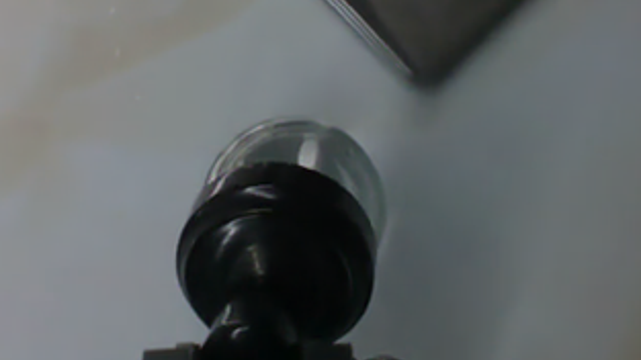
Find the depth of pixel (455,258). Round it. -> 42 cm
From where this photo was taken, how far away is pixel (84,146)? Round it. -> 40 cm
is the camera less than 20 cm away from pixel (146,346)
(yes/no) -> no
